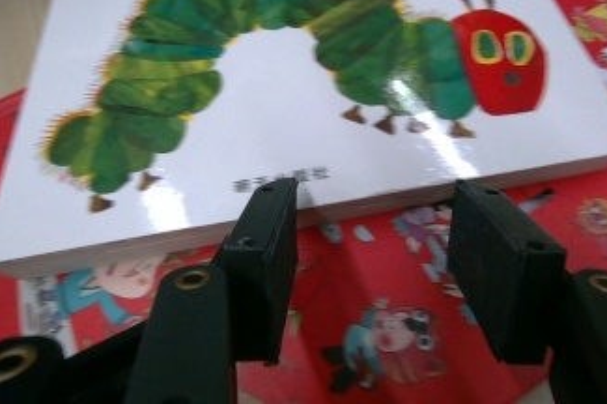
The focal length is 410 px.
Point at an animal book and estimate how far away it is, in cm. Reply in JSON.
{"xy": [381, 75], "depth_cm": 10.8}
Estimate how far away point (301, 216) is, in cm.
9.6
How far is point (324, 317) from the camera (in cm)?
10.7
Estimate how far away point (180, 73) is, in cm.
11.6
